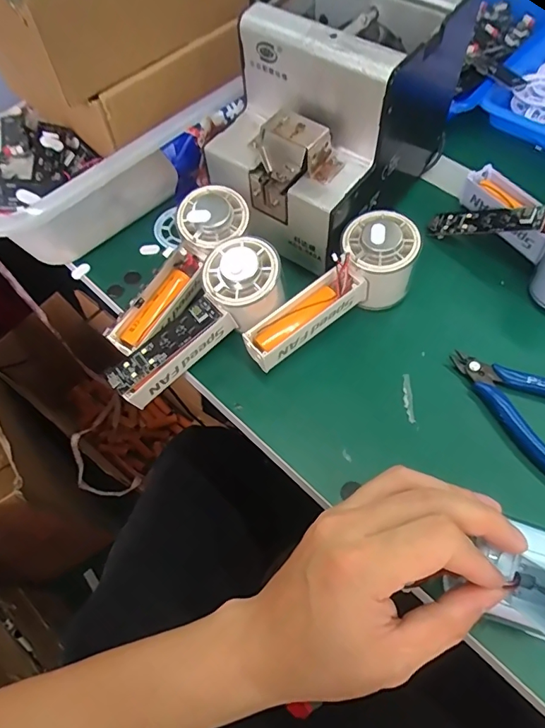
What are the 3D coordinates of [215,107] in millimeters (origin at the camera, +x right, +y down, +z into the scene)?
(-47, -207, 388)

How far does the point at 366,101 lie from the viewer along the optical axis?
1.039 ft

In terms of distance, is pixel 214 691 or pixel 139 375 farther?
pixel 139 375

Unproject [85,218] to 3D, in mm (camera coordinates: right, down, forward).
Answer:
(-153, -118, 382)

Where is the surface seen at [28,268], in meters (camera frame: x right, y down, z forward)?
(-0.479, -0.186, 0.911)

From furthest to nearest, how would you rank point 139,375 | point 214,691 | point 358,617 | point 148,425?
point 148,425 > point 139,375 > point 214,691 > point 358,617

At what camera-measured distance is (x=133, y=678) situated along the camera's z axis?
0.257 m

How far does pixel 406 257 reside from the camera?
345 millimetres

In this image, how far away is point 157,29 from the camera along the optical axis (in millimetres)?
364

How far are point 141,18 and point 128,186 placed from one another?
0.114 metres

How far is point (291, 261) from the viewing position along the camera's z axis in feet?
1.303

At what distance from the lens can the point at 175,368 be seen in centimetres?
34.8

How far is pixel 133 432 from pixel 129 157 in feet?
2.661

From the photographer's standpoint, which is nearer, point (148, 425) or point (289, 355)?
point (289, 355)

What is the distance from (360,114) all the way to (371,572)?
0.960 feet

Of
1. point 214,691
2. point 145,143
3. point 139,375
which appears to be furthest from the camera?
point 145,143

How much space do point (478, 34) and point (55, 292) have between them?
856mm

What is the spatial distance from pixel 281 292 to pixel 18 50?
14.11 inches

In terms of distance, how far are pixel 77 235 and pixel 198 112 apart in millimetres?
141

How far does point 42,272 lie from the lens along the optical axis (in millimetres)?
939

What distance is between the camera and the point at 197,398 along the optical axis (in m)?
0.908

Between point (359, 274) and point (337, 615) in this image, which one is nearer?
point (337, 615)

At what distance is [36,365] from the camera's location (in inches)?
40.66
